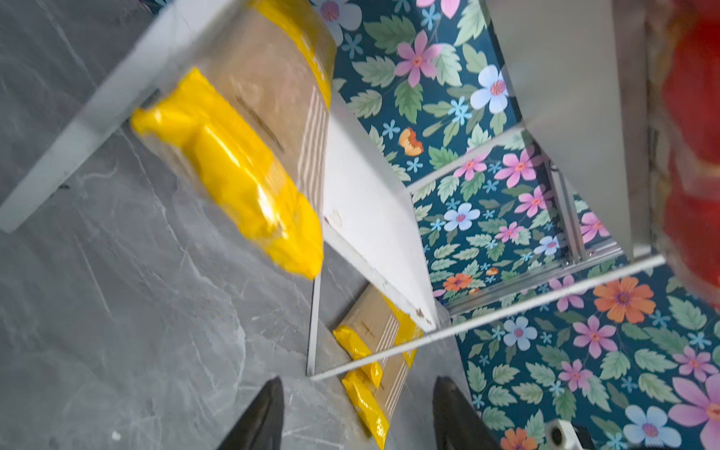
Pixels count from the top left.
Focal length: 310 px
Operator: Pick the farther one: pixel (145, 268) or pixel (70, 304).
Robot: pixel (145, 268)
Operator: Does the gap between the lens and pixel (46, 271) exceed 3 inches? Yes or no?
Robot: yes
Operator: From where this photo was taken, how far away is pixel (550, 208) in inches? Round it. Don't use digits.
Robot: twenty-nine inches
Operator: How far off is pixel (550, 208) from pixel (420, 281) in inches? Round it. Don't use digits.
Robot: twenty-four inches
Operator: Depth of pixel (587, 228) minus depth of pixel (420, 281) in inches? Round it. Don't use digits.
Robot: twenty inches
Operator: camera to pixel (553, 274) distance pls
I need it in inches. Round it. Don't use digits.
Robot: thirty-five inches
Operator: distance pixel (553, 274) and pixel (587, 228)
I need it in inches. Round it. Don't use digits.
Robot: six inches
